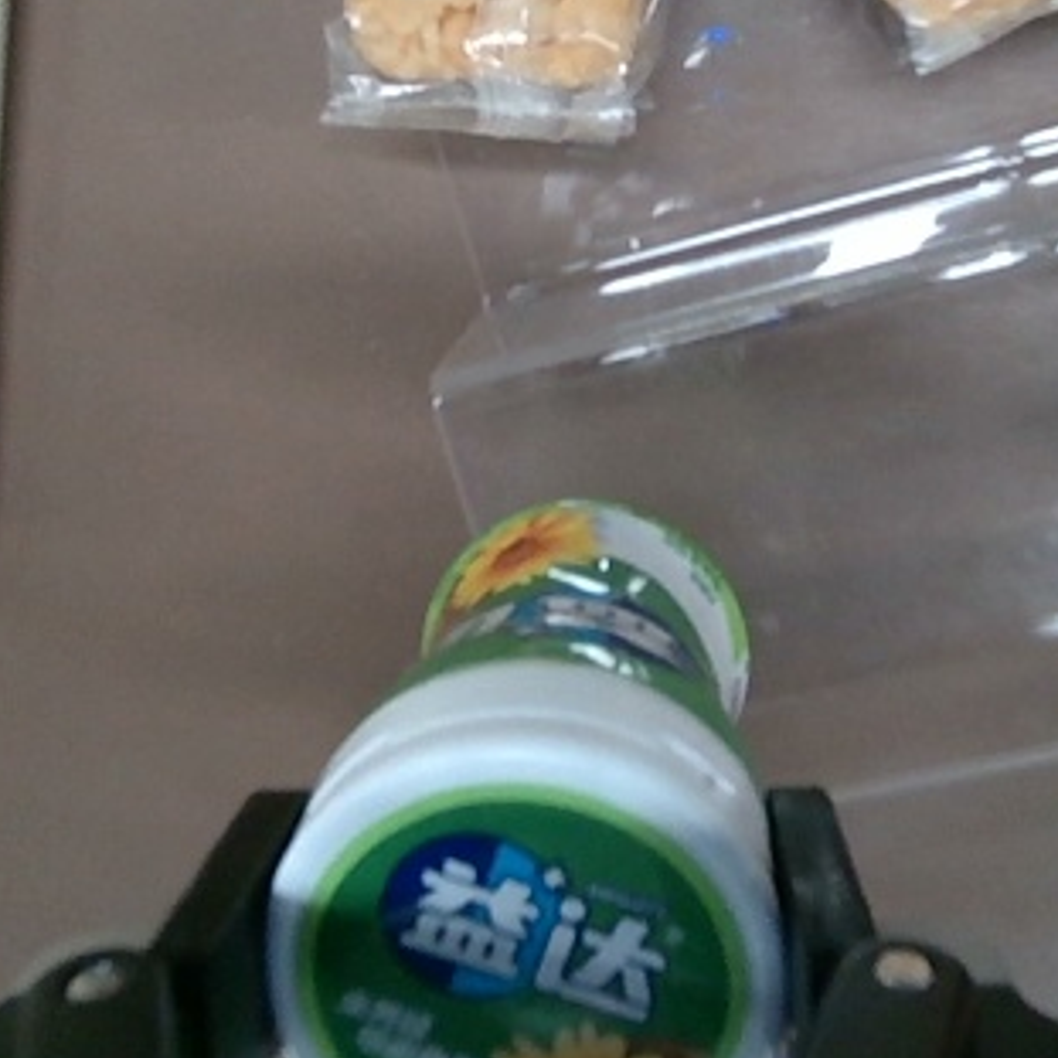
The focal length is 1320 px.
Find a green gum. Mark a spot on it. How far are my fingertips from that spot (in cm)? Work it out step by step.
Where the fingertips would meet: pixel (548, 840), depth ~ 15.5 cm
Green gum: pixel (539, 937), depth ~ 12.9 cm
Forward = object depth - fingertip depth = 12.9 - 15.5 = -2.6 cm
Right of the fingertips ~ 0.1 cm
Down from the fingertips ~ 0.1 cm
Distance = sqrt(forward**2 + right**2 + down**2) = sqrt((-2.6)**2 + 0.1**2 + 0.1**2) = 2.6 cm
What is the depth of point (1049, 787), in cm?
34.9
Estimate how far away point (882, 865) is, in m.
0.359
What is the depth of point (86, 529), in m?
0.357
